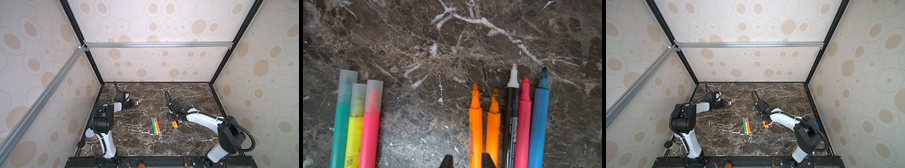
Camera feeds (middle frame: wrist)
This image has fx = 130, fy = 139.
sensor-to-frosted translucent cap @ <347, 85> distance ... 14.6 cm
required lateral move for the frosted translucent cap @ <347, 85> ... left
